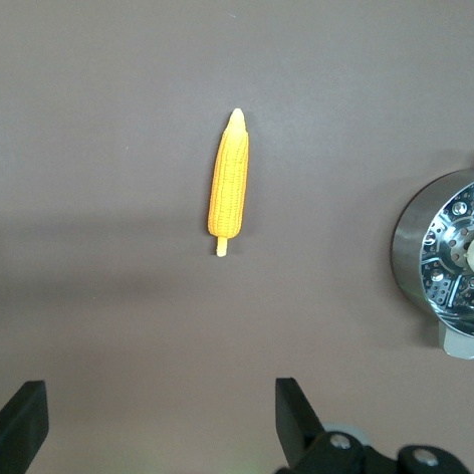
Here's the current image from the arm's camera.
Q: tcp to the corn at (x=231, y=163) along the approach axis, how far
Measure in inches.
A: ~15.7 inches.
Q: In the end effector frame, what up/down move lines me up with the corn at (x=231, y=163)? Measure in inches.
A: 5.0 inches up.
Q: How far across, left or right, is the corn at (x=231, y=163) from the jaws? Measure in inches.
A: 3.0 inches right.
